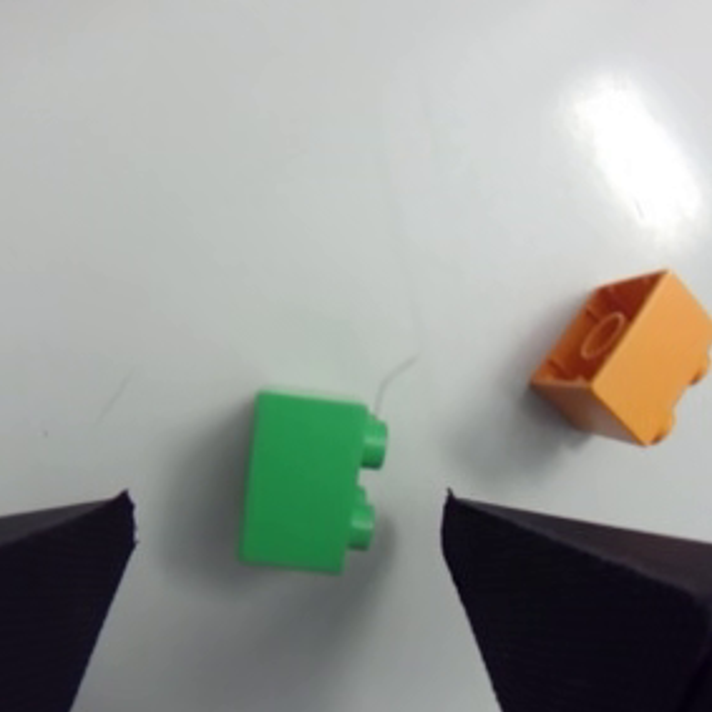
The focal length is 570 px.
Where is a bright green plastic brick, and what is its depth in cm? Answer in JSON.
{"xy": [318, 433], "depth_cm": 9.8}
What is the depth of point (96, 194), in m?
0.131
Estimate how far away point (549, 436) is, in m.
0.126
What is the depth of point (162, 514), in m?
0.130
